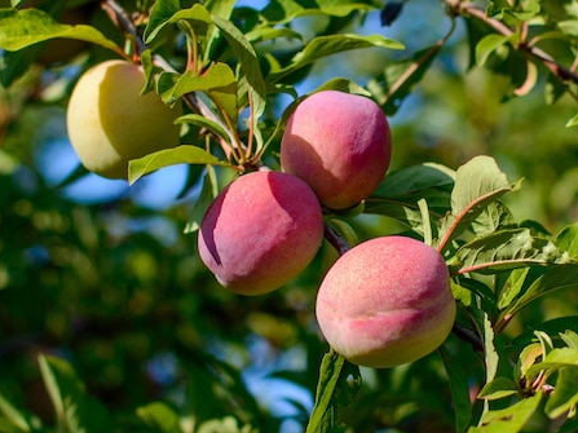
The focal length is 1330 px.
> To pick up the plum cluster seen at [291, 233], how wide is it across in mm? Digits only.
87
